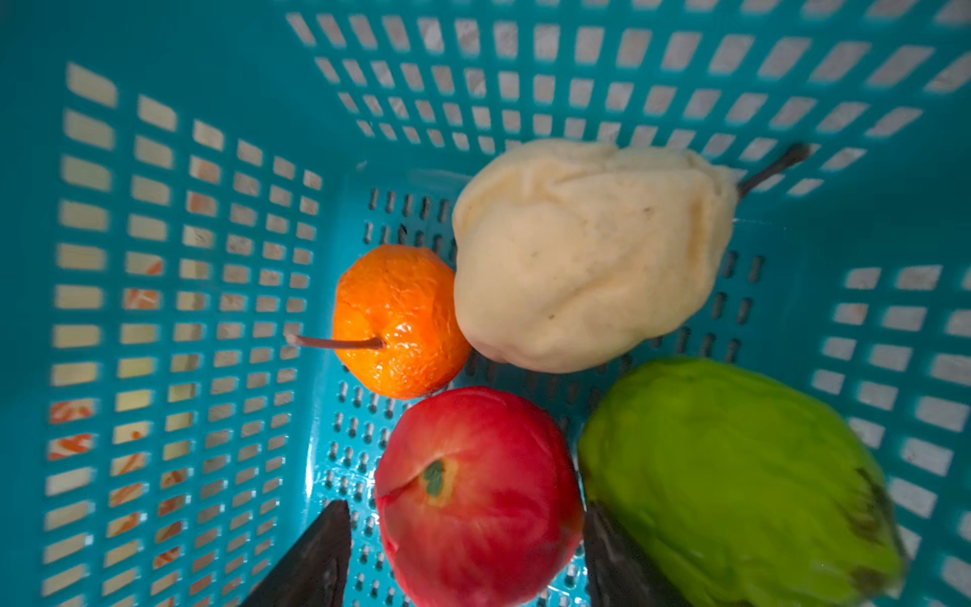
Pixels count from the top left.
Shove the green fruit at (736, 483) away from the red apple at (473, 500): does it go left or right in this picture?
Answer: Right.
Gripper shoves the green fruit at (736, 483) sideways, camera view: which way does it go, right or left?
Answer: Right.
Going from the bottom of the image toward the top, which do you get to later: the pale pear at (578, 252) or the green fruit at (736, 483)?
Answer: The pale pear.
